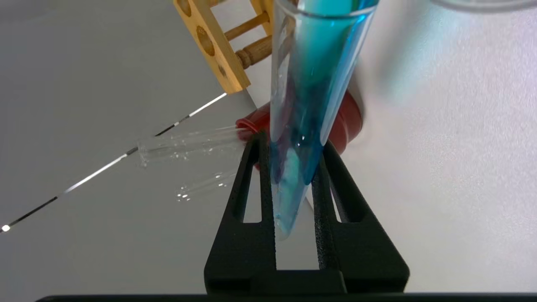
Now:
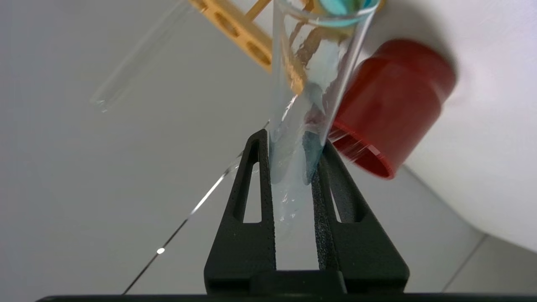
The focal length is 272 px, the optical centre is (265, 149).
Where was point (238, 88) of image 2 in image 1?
[164, 71]
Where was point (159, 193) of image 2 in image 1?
[28, 158]
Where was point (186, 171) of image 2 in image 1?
[75, 141]
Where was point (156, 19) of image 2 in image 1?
out of view
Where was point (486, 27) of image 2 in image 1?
[391, 90]
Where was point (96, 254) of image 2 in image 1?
out of view
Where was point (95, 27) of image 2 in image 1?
out of view
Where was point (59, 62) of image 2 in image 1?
out of view
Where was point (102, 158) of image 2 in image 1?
out of view
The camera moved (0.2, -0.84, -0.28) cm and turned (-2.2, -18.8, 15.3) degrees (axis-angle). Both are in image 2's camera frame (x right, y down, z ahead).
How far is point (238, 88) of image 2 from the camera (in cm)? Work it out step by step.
Match in image 1: (164, 71)
Lens distortion: small
With the camera's turn undone = (164, 71) rotated by (2.2, 18.8, -15.3) degrees = (239, 82)
Shift in y = 82 - 88 = -6 px, too small to triangulate
Depth by eye ≈ 40.0 cm
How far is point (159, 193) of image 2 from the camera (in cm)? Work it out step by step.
Match in image 1: (28, 158)
Lens distortion: small
With the camera's turn undone = (28, 158) rotated by (2.2, 18.8, -15.3) degrees = (160, 187)
Shift in y = 187 - 193 = -6 px, too small to triangulate
Depth by eye ≈ 39.0 cm
